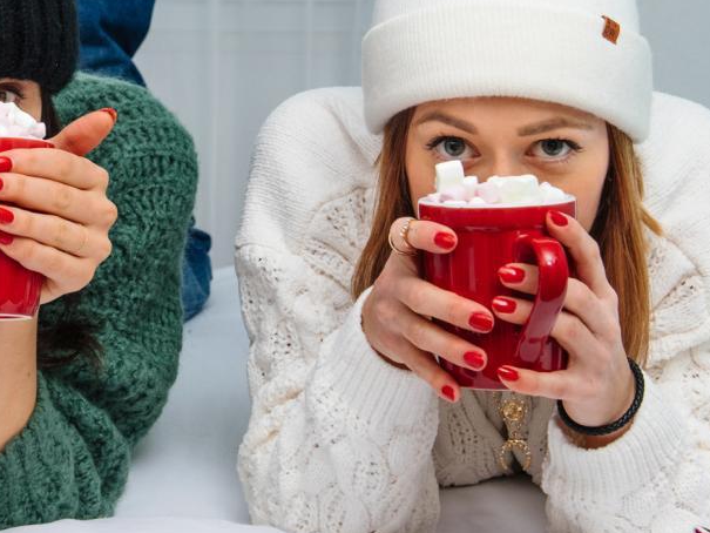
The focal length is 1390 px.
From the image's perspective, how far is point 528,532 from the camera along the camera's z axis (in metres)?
1.19

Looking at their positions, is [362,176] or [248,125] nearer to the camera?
[362,176]

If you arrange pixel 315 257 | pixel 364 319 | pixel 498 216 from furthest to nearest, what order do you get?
pixel 315 257 → pixel 364 319 → pixel 498 216

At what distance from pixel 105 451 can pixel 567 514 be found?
15.6 inches

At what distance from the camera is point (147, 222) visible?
4.13 feet

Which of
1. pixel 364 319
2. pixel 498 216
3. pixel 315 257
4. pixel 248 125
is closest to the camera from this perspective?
pixel 498 216

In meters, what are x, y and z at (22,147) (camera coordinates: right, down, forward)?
(-0.20, -0.07, 0.83)

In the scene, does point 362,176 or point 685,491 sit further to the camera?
point 362,176

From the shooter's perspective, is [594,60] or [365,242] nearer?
[594,60]

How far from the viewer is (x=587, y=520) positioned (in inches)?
41.1

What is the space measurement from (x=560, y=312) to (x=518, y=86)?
208mm

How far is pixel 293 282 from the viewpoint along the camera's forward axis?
47.5 inches

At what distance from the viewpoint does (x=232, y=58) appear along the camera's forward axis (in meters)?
2.73

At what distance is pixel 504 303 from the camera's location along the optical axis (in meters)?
0.84

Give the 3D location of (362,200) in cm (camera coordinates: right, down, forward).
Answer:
(1, -6, 125)

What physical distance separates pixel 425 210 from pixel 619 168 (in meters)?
0.32

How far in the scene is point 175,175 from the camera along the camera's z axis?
130 centimetres

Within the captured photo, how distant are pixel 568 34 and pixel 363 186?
0.29m

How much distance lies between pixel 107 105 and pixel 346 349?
0.42 meters

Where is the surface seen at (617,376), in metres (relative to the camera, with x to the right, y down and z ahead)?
(0.18, 0.07, 0.97)

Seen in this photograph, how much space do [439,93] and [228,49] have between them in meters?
1.75

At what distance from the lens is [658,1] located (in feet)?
9.18

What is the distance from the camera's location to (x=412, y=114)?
110 cm
